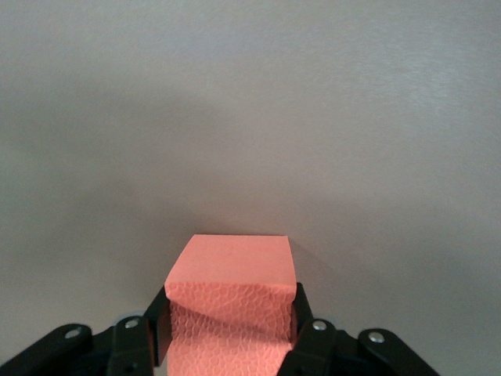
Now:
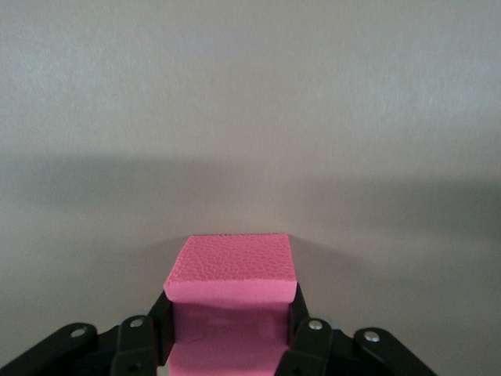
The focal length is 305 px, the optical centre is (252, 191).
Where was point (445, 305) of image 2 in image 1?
out of view
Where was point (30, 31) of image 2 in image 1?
out of view
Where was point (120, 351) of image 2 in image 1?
on the gripper
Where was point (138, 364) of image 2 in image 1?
on the gripper
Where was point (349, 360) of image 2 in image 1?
on the gripper
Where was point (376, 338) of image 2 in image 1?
on the gripper
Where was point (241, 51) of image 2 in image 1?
out of view
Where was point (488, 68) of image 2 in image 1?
out of view
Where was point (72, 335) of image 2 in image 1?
on the gripper
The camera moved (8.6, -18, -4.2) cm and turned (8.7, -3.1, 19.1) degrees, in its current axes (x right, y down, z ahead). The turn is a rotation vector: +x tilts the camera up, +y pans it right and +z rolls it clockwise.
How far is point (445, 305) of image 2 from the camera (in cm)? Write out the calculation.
In image 1: out of view, so can't triangulate
Depth ≈ 18.6 cm
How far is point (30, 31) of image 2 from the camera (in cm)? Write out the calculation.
In image 1: out of view, so can't triangulate
Depth ≈ 17.0 cm
